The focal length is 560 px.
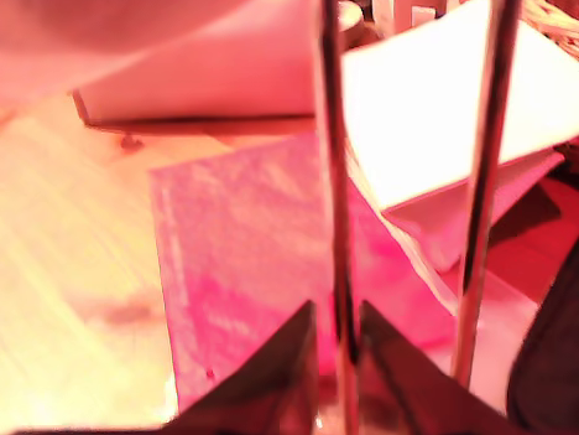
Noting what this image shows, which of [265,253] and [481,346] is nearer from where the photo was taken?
[481,346]

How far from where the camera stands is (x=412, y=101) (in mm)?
394

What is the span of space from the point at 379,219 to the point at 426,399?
1.038ft

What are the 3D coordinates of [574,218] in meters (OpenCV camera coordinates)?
(0.199, 0.001, 0.381)

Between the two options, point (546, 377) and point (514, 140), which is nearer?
point (546, 377)

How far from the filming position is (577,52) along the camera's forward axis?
0.35 metres

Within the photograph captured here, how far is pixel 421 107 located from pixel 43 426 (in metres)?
0.30

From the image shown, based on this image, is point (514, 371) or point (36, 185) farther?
point (36, 185)

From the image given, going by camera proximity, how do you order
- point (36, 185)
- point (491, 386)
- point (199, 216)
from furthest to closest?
point (36, 185), point (199, 216), point (491, 386)

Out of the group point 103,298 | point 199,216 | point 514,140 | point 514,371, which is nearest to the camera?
point 514,371

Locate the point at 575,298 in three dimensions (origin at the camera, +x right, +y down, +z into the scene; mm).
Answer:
(138, 39, 264)

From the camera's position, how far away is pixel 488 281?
1.124 feet

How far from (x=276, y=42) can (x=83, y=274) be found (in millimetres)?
251

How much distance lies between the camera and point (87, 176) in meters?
0.49

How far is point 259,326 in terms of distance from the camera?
33.3 centimetres

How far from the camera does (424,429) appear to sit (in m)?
0.08

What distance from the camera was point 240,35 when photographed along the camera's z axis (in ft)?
1.61

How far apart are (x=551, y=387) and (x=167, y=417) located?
18.8 centimetres

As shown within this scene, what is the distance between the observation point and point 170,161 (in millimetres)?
496

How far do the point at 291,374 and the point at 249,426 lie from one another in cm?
1.6

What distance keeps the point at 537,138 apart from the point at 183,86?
1.077 feet

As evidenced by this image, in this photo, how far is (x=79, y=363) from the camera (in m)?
0.33

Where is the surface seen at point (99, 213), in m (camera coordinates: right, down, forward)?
(-0.147, -0.003, 0.447)
